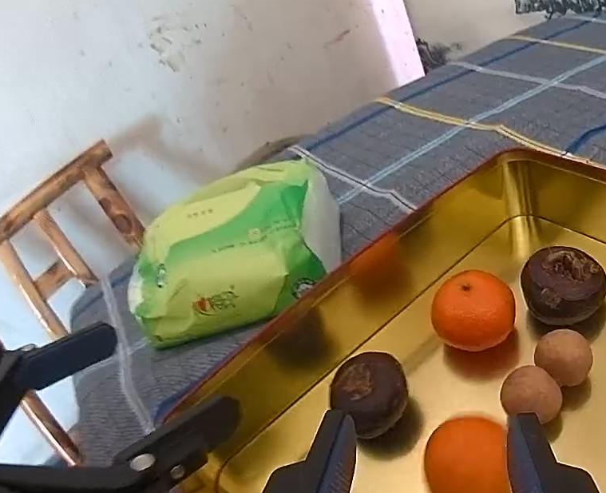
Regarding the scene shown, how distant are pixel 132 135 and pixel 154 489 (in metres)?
0.887

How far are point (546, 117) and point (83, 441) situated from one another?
418 millimetres

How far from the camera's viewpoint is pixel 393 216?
33.2 centimetres

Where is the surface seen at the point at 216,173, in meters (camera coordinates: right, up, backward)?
(-0.186, 0.153, -1.028)

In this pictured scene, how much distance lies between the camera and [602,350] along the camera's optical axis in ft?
0.612

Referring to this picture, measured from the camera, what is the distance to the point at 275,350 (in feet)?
0.724

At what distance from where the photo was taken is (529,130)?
0.350 metres

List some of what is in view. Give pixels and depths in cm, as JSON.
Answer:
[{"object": "gold tin tray", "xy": [600, 201], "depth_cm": 21.8}]

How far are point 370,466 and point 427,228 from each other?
0.392ft

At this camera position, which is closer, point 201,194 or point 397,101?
point 201,194

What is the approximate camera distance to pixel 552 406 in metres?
0.164

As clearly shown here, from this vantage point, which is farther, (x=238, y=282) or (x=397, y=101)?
(x=397, y=101)

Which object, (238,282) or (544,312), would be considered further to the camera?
(238,282)

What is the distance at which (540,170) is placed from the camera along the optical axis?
24.3 centimetres

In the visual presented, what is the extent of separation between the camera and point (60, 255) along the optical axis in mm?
767

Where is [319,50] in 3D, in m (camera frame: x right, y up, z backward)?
(0.019, 0.427, -1.020)

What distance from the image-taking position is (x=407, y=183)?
348 millimetres

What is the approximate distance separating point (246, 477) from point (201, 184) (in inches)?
33.79
